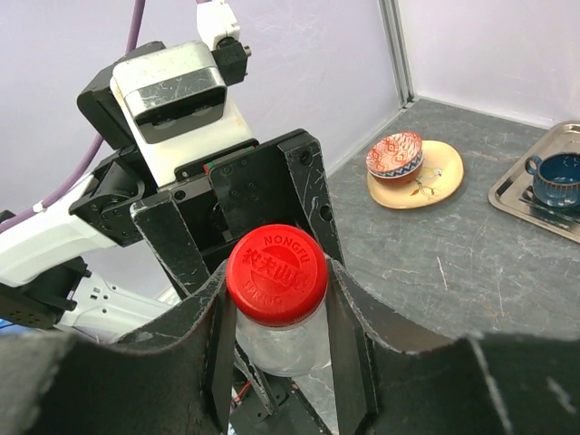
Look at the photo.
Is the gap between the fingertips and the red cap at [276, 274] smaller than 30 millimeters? no
